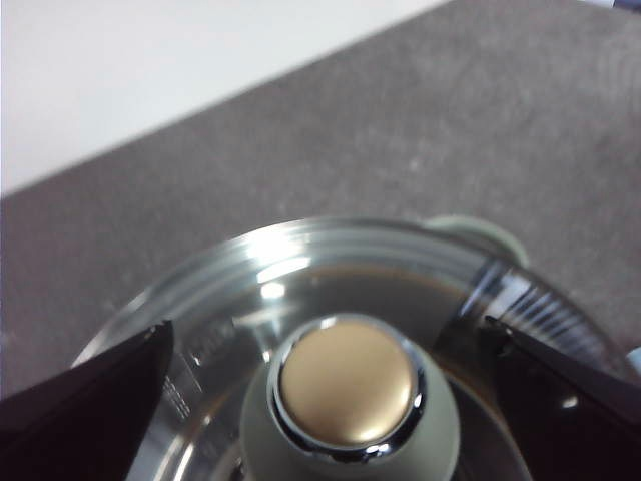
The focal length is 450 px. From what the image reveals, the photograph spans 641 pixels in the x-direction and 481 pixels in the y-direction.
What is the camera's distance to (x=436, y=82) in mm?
626

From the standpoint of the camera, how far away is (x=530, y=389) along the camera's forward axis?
10.7cm

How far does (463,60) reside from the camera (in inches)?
26.12

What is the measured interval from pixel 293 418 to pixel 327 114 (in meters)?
0.51

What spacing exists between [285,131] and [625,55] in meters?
0.50

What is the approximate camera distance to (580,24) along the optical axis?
0.72 m

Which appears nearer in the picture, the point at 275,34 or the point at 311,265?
the point at 311,265

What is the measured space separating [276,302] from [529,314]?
0.402 feet

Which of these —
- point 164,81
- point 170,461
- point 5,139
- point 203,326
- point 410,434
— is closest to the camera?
point 410,434

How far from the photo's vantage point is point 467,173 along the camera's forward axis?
0.49 meters

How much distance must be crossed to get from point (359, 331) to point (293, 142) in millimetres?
434

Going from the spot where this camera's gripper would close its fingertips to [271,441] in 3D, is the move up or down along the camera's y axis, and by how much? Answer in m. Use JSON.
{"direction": "down", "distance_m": 0.034}

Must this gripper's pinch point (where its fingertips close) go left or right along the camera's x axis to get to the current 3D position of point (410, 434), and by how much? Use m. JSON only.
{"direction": "right", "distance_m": 0.023}

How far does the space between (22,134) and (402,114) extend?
0.43 meters

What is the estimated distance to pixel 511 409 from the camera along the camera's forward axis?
0.12 m

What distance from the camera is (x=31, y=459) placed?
0.08 m

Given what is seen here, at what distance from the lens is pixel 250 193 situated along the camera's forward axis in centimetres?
49.2

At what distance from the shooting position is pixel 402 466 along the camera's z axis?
0.13m

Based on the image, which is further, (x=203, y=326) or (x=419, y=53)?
(x=419, y=53)

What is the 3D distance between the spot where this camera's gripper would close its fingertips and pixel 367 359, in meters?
0.02

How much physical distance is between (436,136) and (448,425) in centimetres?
44.6

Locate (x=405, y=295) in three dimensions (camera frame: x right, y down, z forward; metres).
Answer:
(0.040, 0.028, 0.236)

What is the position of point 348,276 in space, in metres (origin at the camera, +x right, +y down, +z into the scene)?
(0.010, 0.018, 0.236)

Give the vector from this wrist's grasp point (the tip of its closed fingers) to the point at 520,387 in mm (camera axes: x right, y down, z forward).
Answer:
(47, 9, -22)

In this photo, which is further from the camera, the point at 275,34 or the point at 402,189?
the point at 275,34

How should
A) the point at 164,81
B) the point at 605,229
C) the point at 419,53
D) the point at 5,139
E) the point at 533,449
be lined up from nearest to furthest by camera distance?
the point at 533,449 → the point at 605,229 → the point at 5,139 → the point at 164,81 → the point at 419,53

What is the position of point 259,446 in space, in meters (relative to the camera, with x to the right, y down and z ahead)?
(-0.021, 0.064, 0.141)
